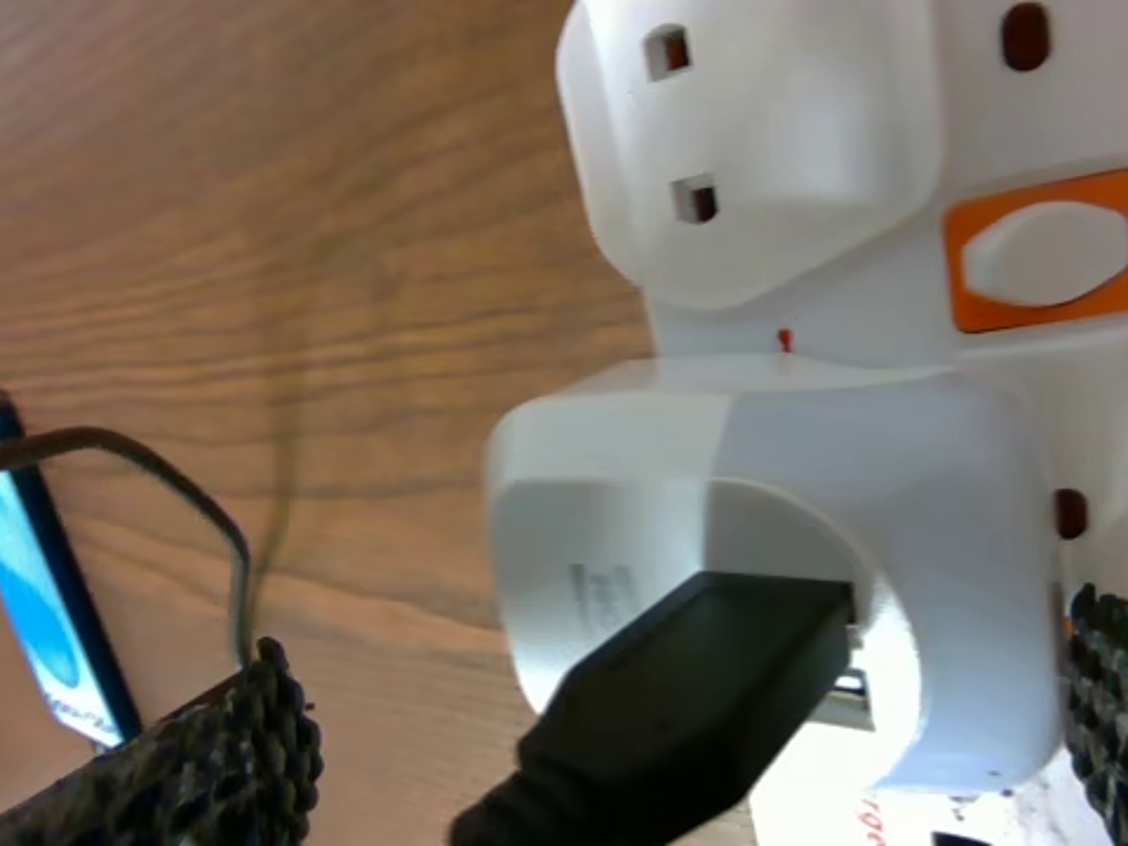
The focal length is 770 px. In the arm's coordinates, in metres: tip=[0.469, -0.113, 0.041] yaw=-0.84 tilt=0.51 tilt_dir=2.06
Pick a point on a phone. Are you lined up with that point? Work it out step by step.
Phone: pixel (3, 501)
Going straight down, the gripper lands at: (797, 535)
Error right in the picture ≈ -0.331 m
Error up in the picture ≈ -0.064 m, after correcting for the viewing angle (in raw pixels, the point is above the landing spot)
Picture right, in the arm's axes = (cos(yaw), sin(yaw)) = (cos(-0.84), sin(-0.84)) = (0.667, -0.745)
Picture up, in the arm's axes = (-sin(yaw), cos(yaw)) = (0.745, 0.667)
Move = error right × picture right + error up × picture up = -0.331 × (0.667, -0.745) + (-0.064) × (0.745, 0.667) = (-0.268, 0.204) m
Goal = tip + move = (0.469, -0.113) + (-0.268, 0.204) = (0.201, 0.091) m
Length of the move = √((-0.268)² + 0.204²) = 0.337 m
Lined up (within 0.02 m)? 0.337 ≥ 0.02, so no
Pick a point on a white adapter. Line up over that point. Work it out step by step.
White adapter: pixel (877, 165)
Going straight down, the gripper lands at: (797, 535)
Error right in the picture ≈ 0.016 m
Error up in the picture ≈ 0.063 m
Picture right, in the arm's axes = (cos(yaw), sin(yaw)) = (cos(-0.84), sin(-0.84)) = (0.667, -0.745)
Picture up, in the arm's axes = (-sin(yaw), cos(yaw)) = (0.745, 0.667)
Move = error right × picture right + error up × picture up = 0.016 × (0.667, -0.745) + 0.063 × (0.745, 0.667) = (0.058, 0.030) m
Goal = tip + move = (0.469, -0.113) + (0.058, 0.030) = (0.527, -0.083) m
Length of the move = √(0.058² + 0.030²) = 0.065 m
Lined up before the move (within 0.02 m)? 0.065 ≥ 0.02, so no
